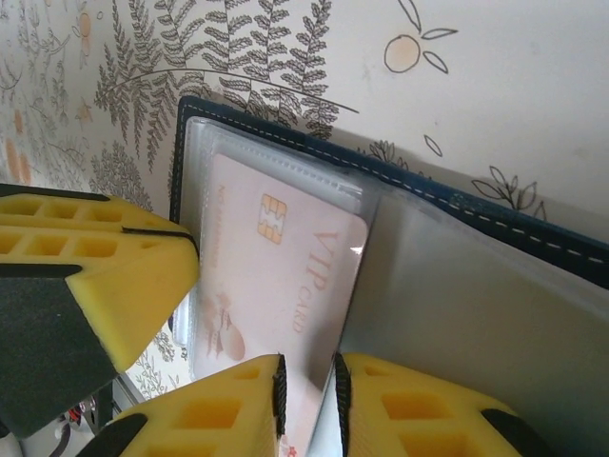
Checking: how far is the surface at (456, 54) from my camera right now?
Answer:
7.4 cm
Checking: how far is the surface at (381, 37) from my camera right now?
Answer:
8.4 cm
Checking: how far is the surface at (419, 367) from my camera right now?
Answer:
8.5 cm
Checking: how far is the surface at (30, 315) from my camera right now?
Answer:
9.0 cm
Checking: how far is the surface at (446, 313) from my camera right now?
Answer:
8.0 cm
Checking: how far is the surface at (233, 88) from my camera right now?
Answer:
11.9 cm
